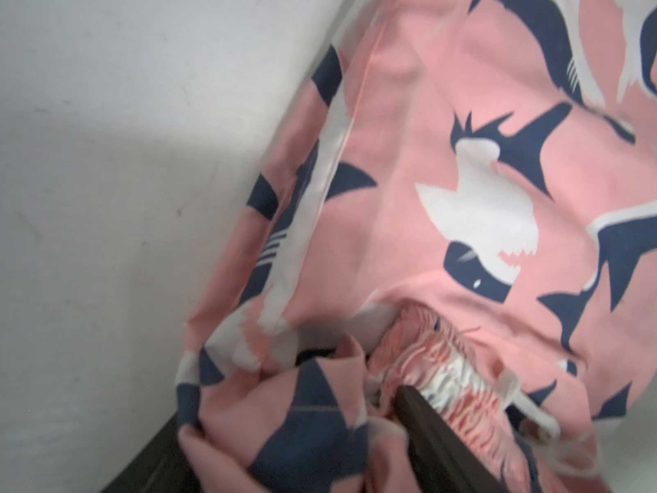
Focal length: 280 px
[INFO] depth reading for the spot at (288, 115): 10 cm
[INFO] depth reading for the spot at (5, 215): 6 cm
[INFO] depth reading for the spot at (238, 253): 9 cm
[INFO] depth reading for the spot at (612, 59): 16 cm
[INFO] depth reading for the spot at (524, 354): 13 cm
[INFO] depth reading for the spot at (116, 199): 8 cm
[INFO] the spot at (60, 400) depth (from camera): 7 cm
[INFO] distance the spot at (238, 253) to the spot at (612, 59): 22 cm
